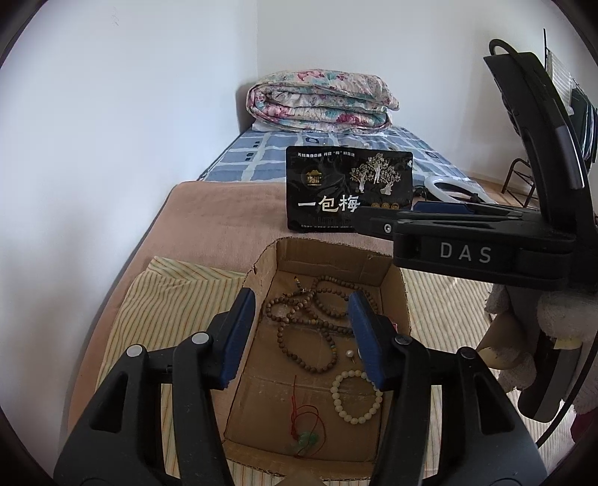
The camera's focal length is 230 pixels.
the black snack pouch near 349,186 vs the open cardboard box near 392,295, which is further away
The black snack pouch.
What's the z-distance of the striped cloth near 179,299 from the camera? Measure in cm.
Around 28.0 cm.
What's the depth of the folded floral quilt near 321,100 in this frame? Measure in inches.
Around 37.7 in.
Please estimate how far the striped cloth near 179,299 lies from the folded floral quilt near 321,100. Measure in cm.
Around 102.9 cm.
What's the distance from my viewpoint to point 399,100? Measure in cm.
Around 131.2 cm.
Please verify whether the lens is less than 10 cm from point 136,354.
Yes.
